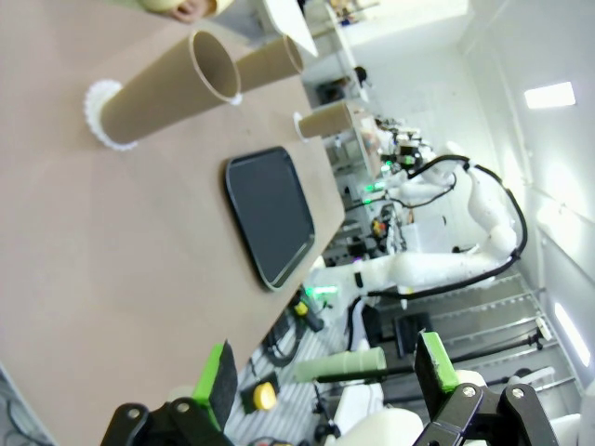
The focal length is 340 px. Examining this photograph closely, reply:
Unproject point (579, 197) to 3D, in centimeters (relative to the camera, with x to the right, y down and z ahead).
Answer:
(298.1, -31.8, 268.2)

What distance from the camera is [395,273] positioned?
106.4 centimetres

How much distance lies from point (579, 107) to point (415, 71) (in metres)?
2.904

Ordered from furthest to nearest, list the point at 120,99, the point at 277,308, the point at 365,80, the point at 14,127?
the point at 365,80 > the point at 277,308 > the point at 120,99 > the point at 14,127

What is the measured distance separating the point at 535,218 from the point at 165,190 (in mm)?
4849

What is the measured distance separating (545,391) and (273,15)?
12.810 feet

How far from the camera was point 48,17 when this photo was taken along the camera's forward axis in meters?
0.267

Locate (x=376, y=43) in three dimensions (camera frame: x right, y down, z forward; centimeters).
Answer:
(96.6, -228.9, 369.6)

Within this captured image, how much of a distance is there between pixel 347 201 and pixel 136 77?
95.30 inches

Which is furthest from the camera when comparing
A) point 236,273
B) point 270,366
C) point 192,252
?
point 270,366

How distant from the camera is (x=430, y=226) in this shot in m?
2.682

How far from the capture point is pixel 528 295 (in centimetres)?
415.5

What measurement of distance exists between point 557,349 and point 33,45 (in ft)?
15.084

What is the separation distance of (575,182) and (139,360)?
3.977 meters

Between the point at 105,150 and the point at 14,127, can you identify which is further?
the point at 105,150

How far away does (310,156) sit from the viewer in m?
1.050

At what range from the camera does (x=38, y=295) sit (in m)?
0.239

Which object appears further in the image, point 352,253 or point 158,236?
point 352,253

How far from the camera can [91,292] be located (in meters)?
0.296

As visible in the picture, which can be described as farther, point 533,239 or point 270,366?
point 533,239

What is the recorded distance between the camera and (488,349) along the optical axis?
71.9 centimetres

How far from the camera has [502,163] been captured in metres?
4.545

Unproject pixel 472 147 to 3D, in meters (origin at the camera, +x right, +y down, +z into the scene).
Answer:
(2.787, -1.282, 4.809)
